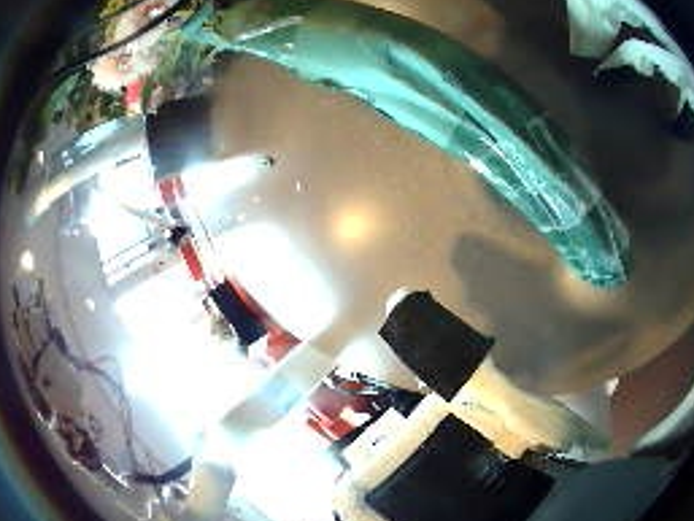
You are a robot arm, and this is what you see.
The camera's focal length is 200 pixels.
- camera-to-point 252,349 distance (mm): 987
- depth reading for point 428,276 (mm): 115
- distance camera to point 309,263 (mm): 193
- depth of point 295,290 (mm): 243
- point 527,260 range from camera (mm): 72
- depth to point 274,184 (mm): 173
- estimated depth of point 376,176 (mm): 106
